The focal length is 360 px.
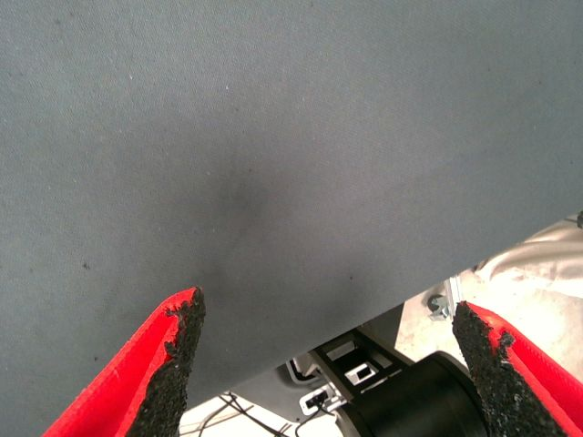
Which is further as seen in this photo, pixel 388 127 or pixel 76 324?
pixel 388 127

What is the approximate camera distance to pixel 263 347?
0.539ft

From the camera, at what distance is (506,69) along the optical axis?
172mm

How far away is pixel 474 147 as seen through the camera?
17.7cm

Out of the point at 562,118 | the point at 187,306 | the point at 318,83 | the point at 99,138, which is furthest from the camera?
the point at 562,118

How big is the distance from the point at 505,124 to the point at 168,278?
7.04 inches

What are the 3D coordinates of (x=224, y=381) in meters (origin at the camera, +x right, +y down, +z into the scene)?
(-0.034, 0.073, 0.162)

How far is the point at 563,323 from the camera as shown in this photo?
4.885 ft

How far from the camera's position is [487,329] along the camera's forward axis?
8.2cm

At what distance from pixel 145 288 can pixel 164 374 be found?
7.7cm

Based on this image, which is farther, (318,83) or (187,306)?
(318,83)

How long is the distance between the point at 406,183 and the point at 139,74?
121 mm

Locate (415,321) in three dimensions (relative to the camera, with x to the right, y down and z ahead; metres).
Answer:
(0.409, 0.345, 1.222)

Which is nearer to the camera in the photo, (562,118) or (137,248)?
(137,248)

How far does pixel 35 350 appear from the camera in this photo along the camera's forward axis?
0.132 metres

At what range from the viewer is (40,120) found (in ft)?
0.382

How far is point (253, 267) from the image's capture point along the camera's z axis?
0.504ft

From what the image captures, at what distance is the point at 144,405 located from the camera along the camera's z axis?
0.208 feet

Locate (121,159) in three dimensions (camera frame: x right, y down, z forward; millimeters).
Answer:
(-63, -23, 127)

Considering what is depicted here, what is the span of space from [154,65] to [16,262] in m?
0.085

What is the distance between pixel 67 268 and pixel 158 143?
57 millimetres

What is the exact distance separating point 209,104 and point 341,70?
0.183ft

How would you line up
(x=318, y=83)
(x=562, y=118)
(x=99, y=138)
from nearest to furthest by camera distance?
(x=99, y=138) < (x=318, y=83) < (x=562, y=118)
